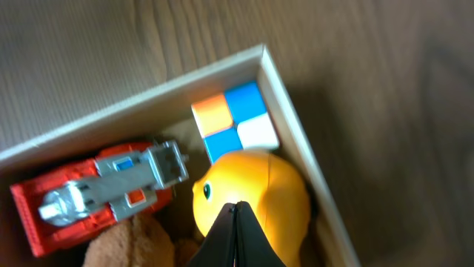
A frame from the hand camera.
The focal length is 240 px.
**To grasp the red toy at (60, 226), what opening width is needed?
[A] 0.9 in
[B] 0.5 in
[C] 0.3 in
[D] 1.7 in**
D

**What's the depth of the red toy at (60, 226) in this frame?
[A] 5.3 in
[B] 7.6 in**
A

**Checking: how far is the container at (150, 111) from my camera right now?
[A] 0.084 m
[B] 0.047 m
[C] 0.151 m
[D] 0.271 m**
C

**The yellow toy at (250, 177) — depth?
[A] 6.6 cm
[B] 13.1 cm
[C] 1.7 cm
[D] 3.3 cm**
B

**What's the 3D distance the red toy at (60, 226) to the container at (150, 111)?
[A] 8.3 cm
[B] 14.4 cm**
A

